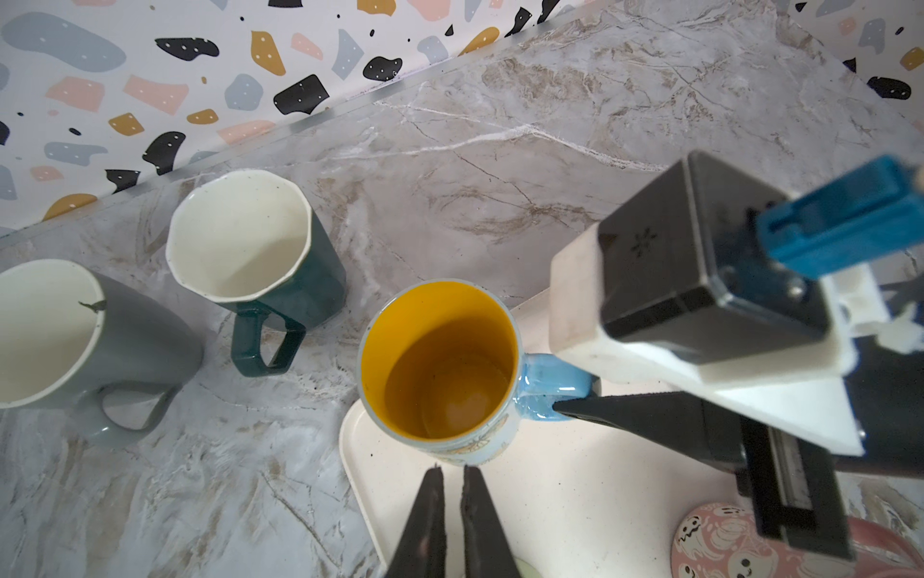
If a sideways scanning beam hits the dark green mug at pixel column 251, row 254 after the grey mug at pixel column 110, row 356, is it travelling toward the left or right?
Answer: right
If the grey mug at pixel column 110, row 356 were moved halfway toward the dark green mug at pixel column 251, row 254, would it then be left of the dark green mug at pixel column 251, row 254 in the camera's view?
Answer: yes
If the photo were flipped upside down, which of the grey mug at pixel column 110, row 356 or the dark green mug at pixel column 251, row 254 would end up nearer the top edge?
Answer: the grey mug
